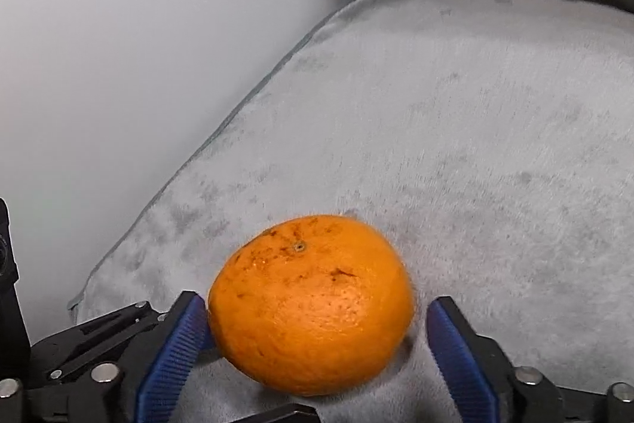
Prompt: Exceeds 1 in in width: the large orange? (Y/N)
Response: Y

